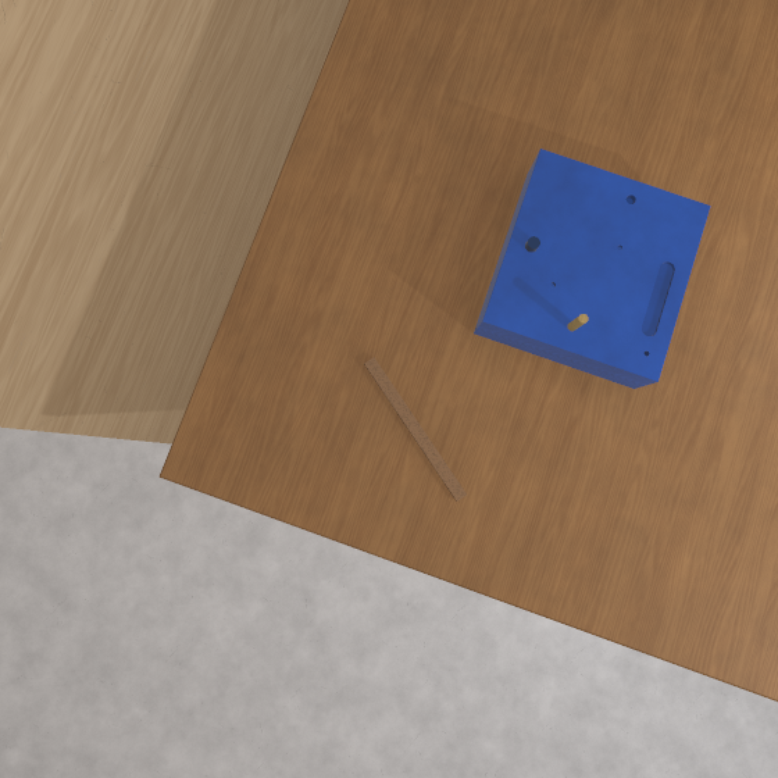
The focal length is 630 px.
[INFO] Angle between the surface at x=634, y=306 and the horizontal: 0°
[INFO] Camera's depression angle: 83°
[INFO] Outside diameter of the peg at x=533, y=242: 1.2 centimetres
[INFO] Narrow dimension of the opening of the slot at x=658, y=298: 1.5 centimetres
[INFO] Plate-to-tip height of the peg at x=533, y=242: 1.0 centimetres
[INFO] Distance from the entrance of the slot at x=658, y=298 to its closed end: 0.4 centimetres
